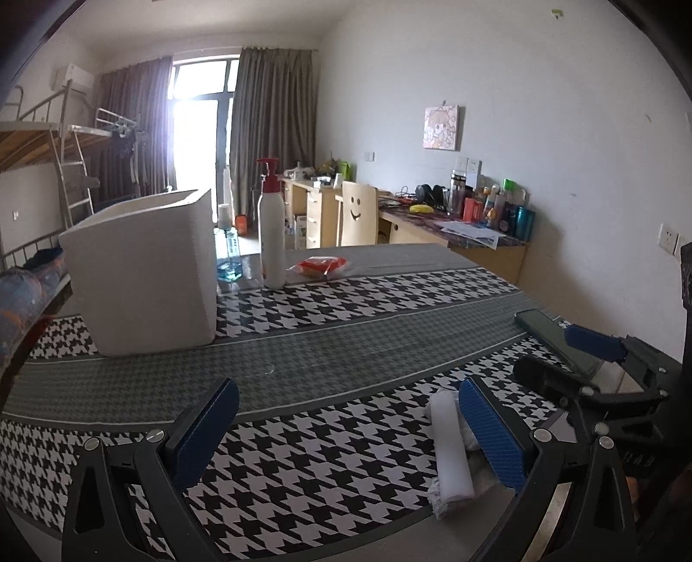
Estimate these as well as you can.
Input: Estimate the camera's range to pixel column 348, row 92.
Output: ~2.20 m.
Input: Kindly provide the distance between pixel column 177, row 432 and pixel column 415, row 81.
Output: ~2.12 m.
Input: What's the distance from my viewpoint to pixel column 120, row 300?
Output: ~0.20 m.
Input: Say the depth of pixel column 181, row 149.
Output: ~2.68 m.
Input: Can you tell me which is farther away, pixel column 177, row 432 or pixel column 172, row 234?
Output: Pixel column 172, row 234.
Input: Please give distance of pixel column 181, row 149 from pixel column 348, row 92.
Output: ~2.35 m.
Input: what depth is pixel column 364, row 127 at
Output: ~2.09 m.
Input: In this picture, how far from the camera is pixel column 415, row 81?
Output: ~1.36 m.
